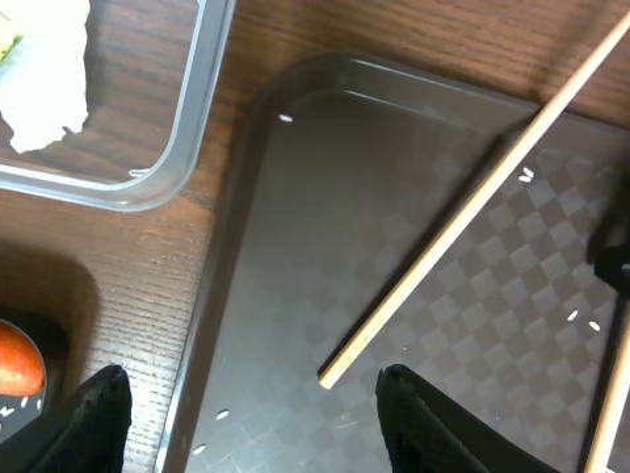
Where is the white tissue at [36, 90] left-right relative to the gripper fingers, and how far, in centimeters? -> 9.5 centimeters to the left
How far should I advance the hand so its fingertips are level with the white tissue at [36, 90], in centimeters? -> 12.3 centimeters
